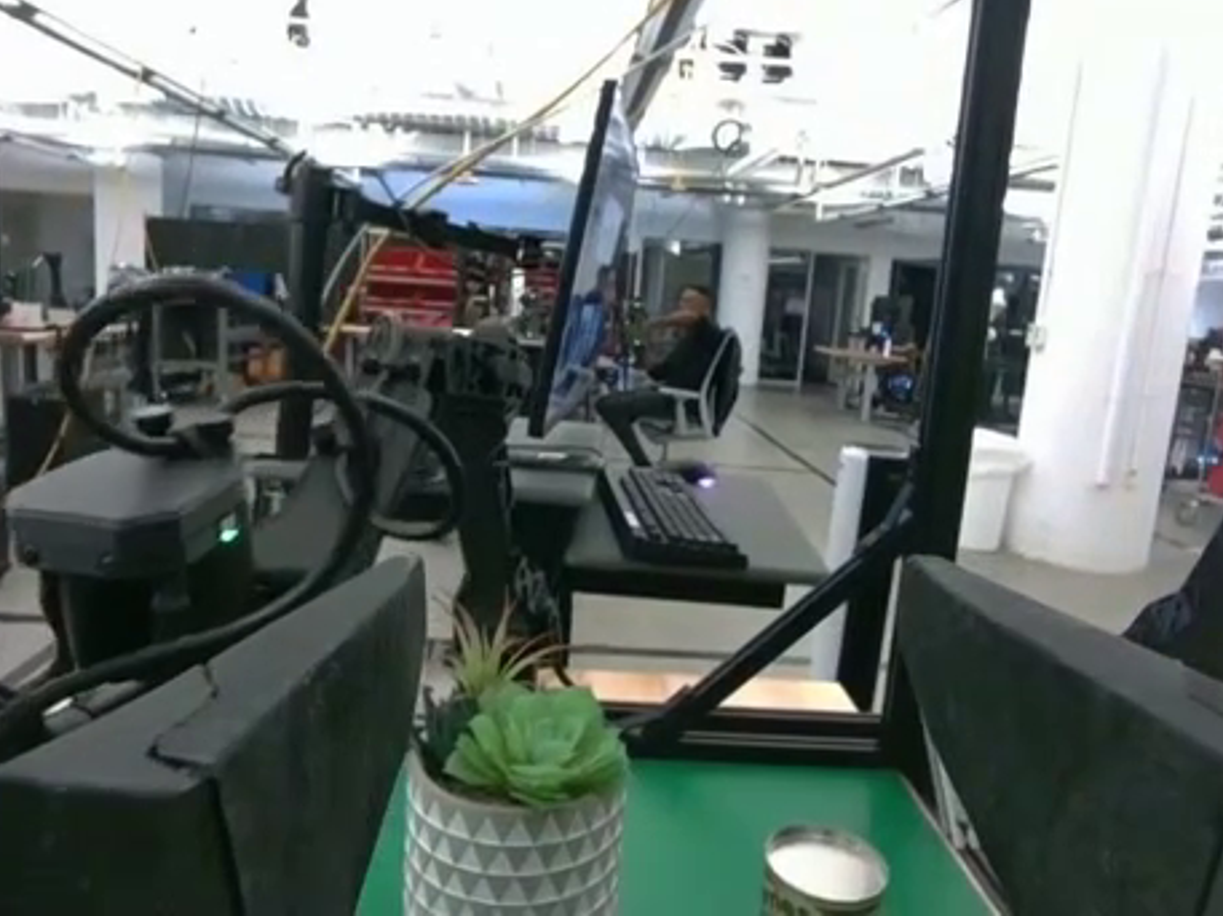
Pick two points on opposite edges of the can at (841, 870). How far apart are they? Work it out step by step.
Physical size ≈ 6.6 cm
Edge pixels: (766, 870), (887, 870)
Size in pixels = 887 - 766 = 121 px
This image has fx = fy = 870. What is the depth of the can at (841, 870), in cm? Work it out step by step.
Distance from the camera = focal length · physical size / size in pixels = 870 · 6.6 / 121 = 47.5 cm
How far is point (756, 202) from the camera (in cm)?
512.7
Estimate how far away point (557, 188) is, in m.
4.932
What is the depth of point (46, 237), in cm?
503.6
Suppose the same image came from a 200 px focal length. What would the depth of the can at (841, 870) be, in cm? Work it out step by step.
Distance from the camera = focal length · physical size / size in pixels = 200 · 6.6 / 121 = 10.9 cm
